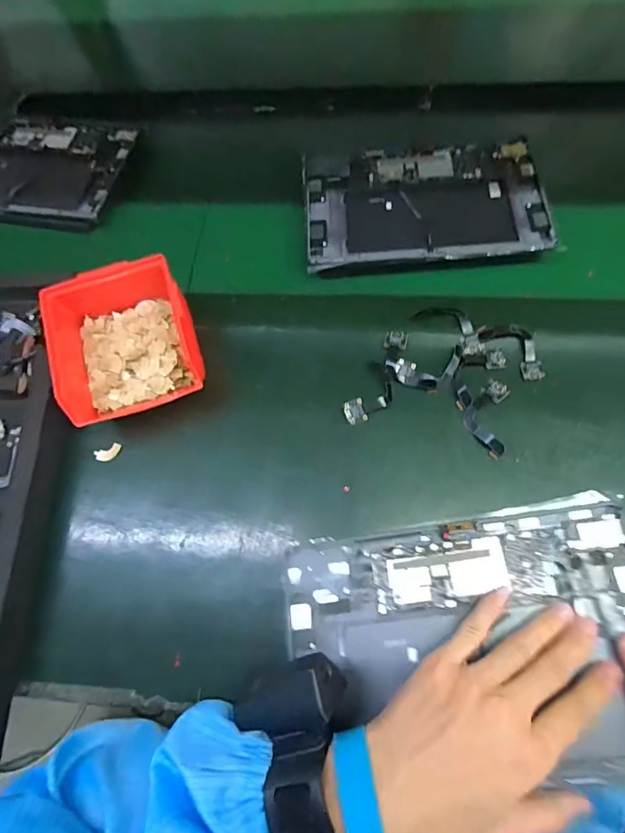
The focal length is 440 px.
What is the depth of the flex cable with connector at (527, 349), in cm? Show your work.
Edge pixels: (485, 327), (542, 379)
Real span ≈ 7.5 cm
Span in the image = √((542 - 485)² + (379 - 327)²) = 77 px
Depth = focal length × real span / span in the image = 440 × 7.5 / 77 = 42.9 cm
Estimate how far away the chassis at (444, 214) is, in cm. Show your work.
Edge pixels: (305, 216), (546, 197)
Real span ≈ 27.0 cm
Span in the image = √((546 - 305)² + (216 - 197)²) = 242 px
Depth = focal length × real span / span in the image = 440 × 27.0 / 242 = 49.1 cm
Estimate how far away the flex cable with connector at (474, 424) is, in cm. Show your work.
Edge pixels: (492, 379), (493, 458)
Real span ≈ 7.4 cm
Span in the image = √((493 - 492)² + (458 - 379)²) = 79 px
Depth = focal length × real span / span in the image = 440 × 7.4 / 79 = 41.2 cm
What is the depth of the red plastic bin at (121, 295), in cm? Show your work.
Edge pixels: (47, 359), (193, 320)
Real span ≈ 14.9 cm
Span in the image = √((193 - 47)² + (359 - 320)²) = 151 px
Depth = focal length × real span / span in the image = 440 × 14.9 / 151 = 43.4 cm
